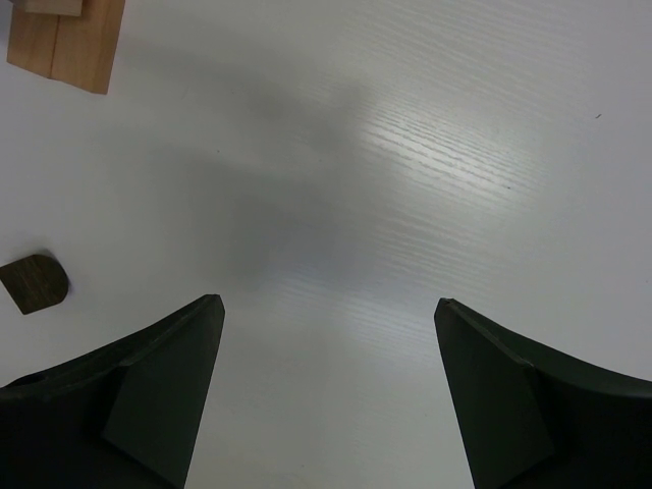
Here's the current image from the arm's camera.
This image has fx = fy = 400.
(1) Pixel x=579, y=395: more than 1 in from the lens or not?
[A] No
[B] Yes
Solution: B
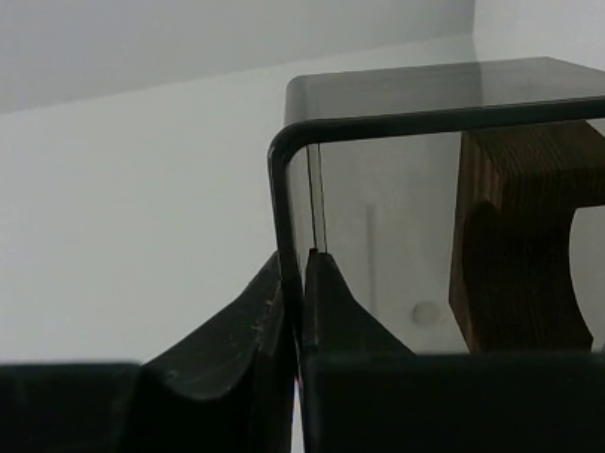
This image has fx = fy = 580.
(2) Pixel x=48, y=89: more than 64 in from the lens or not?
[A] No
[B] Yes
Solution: A
